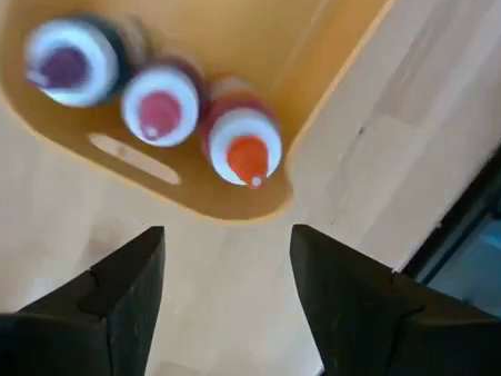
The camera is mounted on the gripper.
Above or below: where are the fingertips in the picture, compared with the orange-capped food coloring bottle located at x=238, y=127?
below

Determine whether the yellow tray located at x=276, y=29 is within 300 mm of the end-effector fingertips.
yep

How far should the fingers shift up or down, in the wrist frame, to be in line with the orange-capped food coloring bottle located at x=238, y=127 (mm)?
up by 28 mm

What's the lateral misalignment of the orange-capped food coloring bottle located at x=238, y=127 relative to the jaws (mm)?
right by 5 mm

